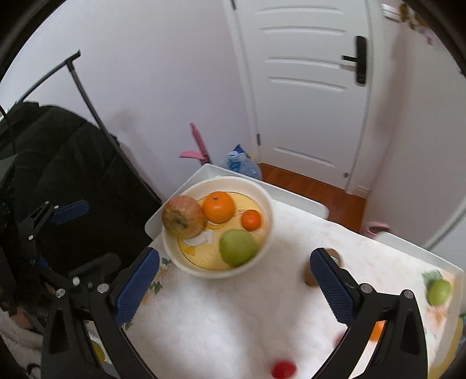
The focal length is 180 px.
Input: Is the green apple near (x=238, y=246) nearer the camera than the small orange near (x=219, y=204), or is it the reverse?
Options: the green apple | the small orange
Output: the green apple
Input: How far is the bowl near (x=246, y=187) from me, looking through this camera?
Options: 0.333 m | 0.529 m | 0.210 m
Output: 0.333 m
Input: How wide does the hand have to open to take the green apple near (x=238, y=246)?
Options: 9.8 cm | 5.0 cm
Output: 5.0 cm
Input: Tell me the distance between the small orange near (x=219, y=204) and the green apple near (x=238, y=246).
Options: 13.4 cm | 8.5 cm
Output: 8.5 cm
